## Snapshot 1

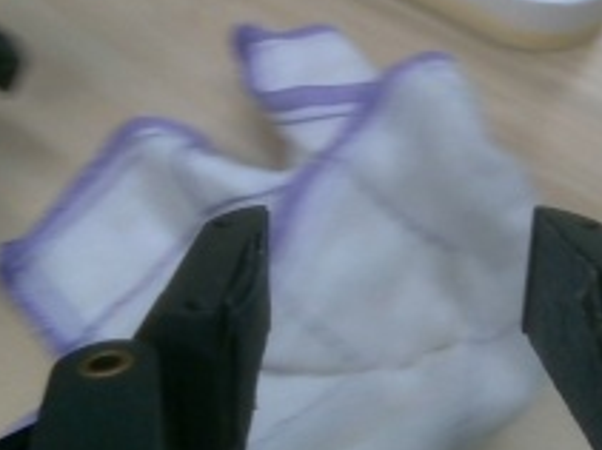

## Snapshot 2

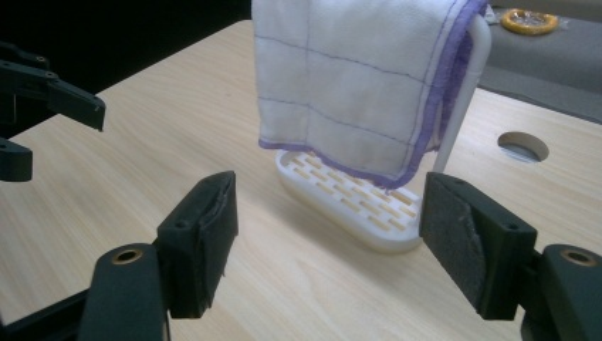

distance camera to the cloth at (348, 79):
191 millimetres
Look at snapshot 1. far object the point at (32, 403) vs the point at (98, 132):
the point at (98, 132)
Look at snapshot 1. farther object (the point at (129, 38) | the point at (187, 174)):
the point at (129, 38)
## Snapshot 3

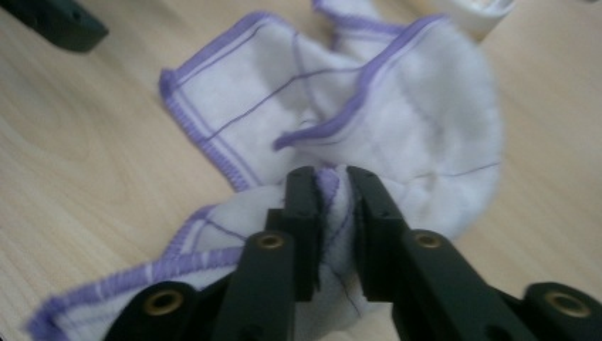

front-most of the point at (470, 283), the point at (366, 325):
the point at (470, 283)
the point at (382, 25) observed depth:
174 millimetres
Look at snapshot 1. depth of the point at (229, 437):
74 millimetres
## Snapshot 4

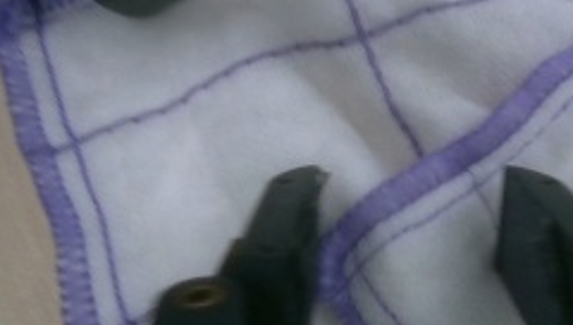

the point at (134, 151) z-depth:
103 millimetres
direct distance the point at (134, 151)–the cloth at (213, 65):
24 millimetres
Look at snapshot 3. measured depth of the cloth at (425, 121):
151 millimetres
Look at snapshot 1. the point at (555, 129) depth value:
231 millimetres
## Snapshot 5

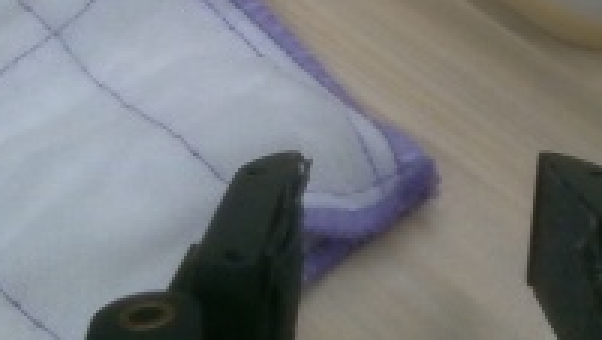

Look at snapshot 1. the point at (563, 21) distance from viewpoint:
237 millimetres
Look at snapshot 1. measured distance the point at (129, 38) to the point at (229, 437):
241 millimetres
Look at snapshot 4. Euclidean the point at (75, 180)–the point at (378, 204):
56 millimetres
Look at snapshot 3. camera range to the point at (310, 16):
220 millimetres
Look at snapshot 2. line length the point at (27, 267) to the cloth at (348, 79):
343 millimetres
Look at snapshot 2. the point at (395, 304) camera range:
242 millimetres
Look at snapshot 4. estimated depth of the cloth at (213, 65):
111 millimetres
